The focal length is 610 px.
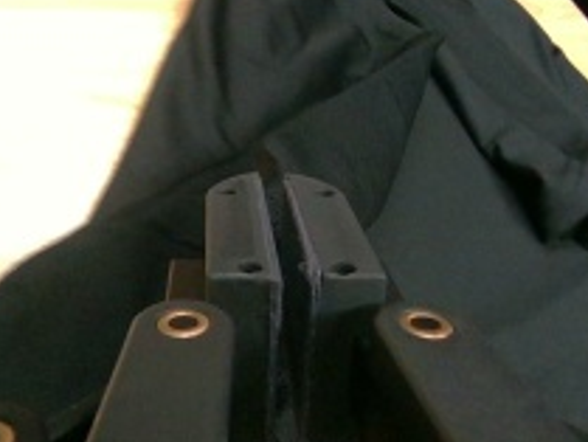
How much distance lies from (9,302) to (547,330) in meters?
0.20

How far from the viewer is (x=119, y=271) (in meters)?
0.15

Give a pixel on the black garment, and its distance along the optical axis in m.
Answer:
(406, 68), 0.266 m

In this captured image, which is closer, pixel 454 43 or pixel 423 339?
pixel 423 339

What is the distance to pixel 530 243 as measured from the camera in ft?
0.87

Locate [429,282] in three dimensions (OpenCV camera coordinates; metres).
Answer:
(0.046, 0.022, 0.223)

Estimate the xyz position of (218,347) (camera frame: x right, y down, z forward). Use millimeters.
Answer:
(-9, 14, 69)

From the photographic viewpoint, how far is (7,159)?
0.520 ft

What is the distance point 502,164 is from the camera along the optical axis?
28.2cm

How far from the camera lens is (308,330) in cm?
8.1

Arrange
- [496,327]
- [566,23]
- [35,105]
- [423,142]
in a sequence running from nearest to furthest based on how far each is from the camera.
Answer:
[35,105] → [496,327] → [423,142] → [566,23]

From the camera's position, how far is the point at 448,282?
22.8cm

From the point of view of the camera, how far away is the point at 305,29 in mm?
257

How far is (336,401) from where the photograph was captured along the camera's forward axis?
0.08 m

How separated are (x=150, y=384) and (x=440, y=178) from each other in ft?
0.70

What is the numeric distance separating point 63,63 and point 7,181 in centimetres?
5.1

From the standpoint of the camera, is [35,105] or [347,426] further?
[35,105]

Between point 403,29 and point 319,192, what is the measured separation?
0.22 metres
